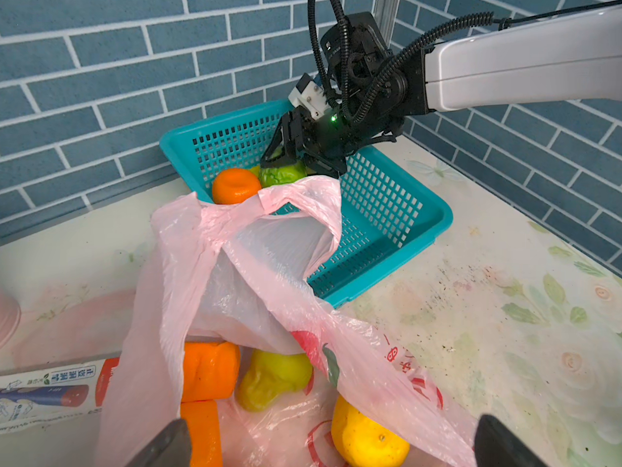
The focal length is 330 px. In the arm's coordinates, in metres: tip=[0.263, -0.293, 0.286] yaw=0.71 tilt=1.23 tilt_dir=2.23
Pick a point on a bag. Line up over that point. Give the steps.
Bag: at (232, 261)
Going straight down, the gripper lands: below the image
Error right in the image ≈ -0.056 m
Error up in the image ≈ 0.126 m
Image right, in the arm's axes = (cos(yaw), sin(yaw)) = (cos(0.71), sin(0.71)) = (0.758, 0.652)
Image up, in the arm's axes = (-sin(yaw), cos(yaw)) = (-0.652, 0.758)
Move = error right × image right + error up × image up = -0.056 × (0.758, 0.652) + 0.126 × (-0.652, 0.758) = (-0.125, 0.059) m
Goal = tip + move = (0.263, -0.293) + (-0.125, 0.059) = (0.138, -0.234) m
Length of the move = √((-0.125)² + 0.059²) = 0.138 m
Lined up before the move (within 0.02 m)? 0.138 ≥ 0.02, so no
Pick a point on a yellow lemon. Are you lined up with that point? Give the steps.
Yellow lemon: at (373, 450)
Going straight down, the gripper lands: below the image
Error right in the image ≈ 0.068 m
Error up in the image ≈ 0.047 m
Image right, in the arm's axes = (cos(yaw), sin(yaw)) = (cos(0.71), sin(0.71)) = (0.758, 0.652)
Image up, in the arm's axes = (-sin(yaw), cos(yaw)) = (-0.652, 0.758)
Move = error right × image right + error up × image up = 0.068 × (0.758, 0.652) + 0.047 × (-0.652, 0.758) = (0.021, 0.080) m
Goal = tip + move = (0.263, -0.293) + (0.021, 0.080) = (0.284, -0.213) m
Length of the move = √(0.021² + 0.080²) = 0.083 m
Lined up (within 0.02 m)? 0.083 ≥ 0.02, so no
